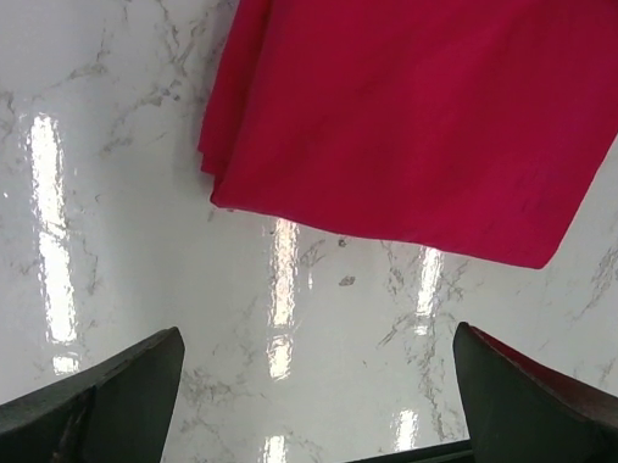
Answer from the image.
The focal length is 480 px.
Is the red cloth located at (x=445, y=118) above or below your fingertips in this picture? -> Above.
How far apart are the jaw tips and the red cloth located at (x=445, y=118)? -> 17.4 cm.
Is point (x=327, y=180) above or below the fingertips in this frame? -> Above.
